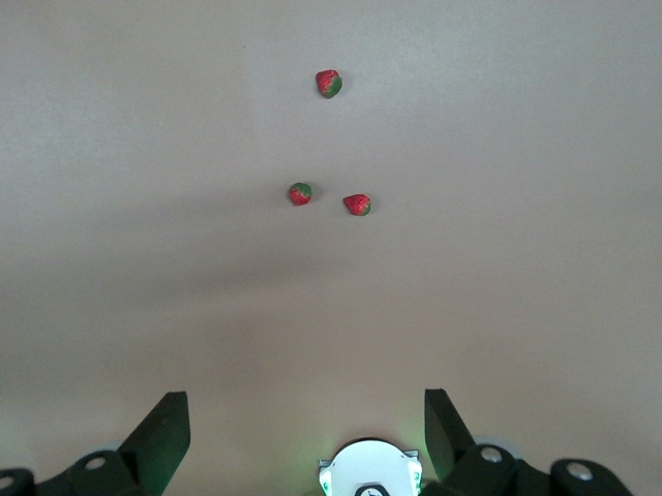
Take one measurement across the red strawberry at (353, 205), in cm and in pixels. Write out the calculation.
Physical span ≈ 4.0 cm
Edge pixels: (344, 205), (370, 205)
Apparent span = 370 − 344 = 26 px
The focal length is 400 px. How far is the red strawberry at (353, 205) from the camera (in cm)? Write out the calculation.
Distance from the camera = focal length × physical span ÷ apparent span = 400 × 4.0 ÷ 26 = 61.5 cm
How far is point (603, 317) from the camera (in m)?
0.66
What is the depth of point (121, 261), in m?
0.63
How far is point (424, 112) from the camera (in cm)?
55.9
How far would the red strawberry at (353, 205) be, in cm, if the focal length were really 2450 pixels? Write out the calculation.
Distance from the camera = focal length × physical span ÷ apparent span = 2450 × 4.0 ÷ 26 = 376.9 cm
